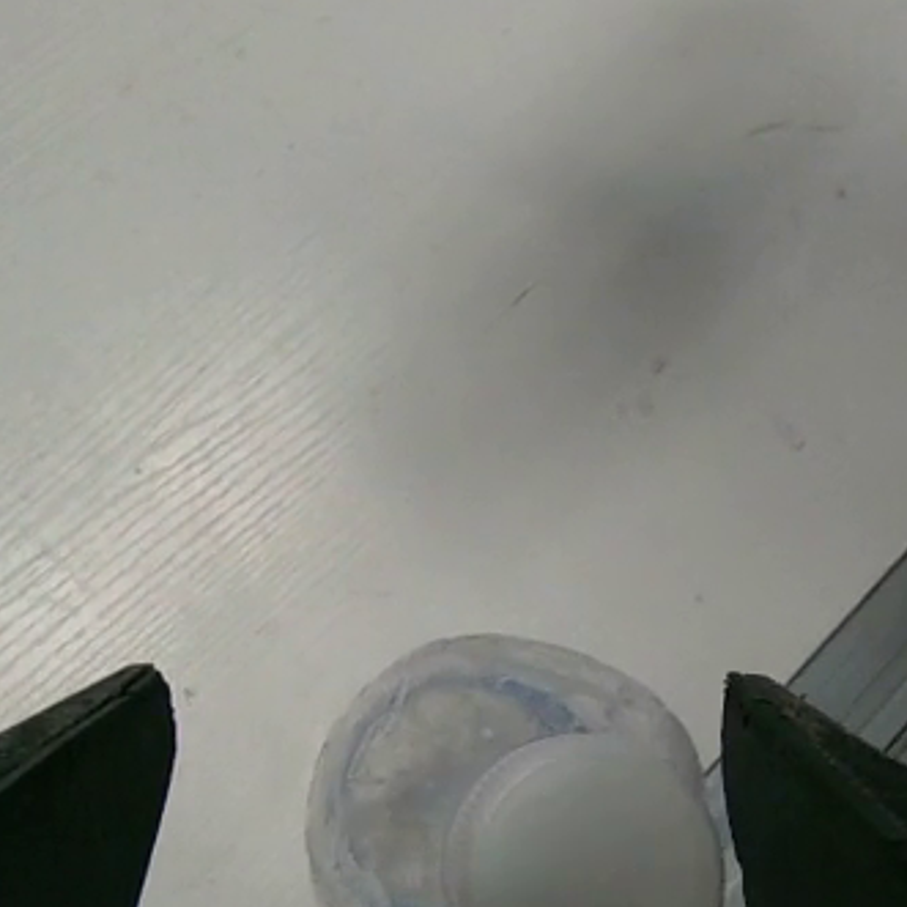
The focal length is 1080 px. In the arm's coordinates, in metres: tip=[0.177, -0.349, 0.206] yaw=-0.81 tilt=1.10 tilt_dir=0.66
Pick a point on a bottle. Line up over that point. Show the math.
Bottle: at (511, 823)
Spot straight below the gripper: (442, 693)
Offset right in the picture ≈ 0.003 m
Offset up in the picture ≈ -0.017 m
Picture right, in the arm's axes = (cos(yaw), sin(yaw)) = (cos(-0.81), sin(-0.81)) = (0.689, -0.724)
Picture up, in the arm's axes = (-sin(yaw), cos(yaw)) = (0.724, 0.689)
Move = offset right × picture right + offset up × picture up = 0.003 × (0.689, -0.724) + (-0.017) × (0.724, 0.689) = (-0.010, -0.014) m
New position = tip + move = (0.177, -0.349) + (-0.010, -0.014) = (0.167, -0.363) m
Length of the move = √((-0.010)² + (-0.014)²) = 0.017 m
Already lined up (within 0.02 m)? 0.017 < 0.02, so yes
